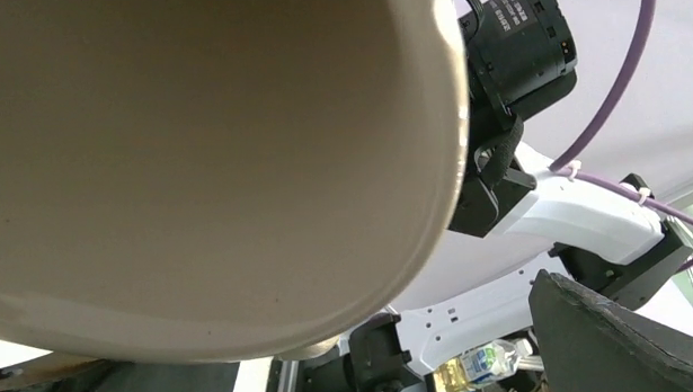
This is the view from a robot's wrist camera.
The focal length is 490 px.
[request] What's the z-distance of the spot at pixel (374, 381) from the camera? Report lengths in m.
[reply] 0.549m
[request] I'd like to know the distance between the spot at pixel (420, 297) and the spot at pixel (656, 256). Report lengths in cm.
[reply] 52.8cm
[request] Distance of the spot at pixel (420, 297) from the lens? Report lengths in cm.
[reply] 93.0cm
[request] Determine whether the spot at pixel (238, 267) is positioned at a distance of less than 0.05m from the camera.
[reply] no
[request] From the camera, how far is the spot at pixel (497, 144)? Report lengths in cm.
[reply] 30.1cm
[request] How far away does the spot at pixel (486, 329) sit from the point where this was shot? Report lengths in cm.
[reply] 52.4cm
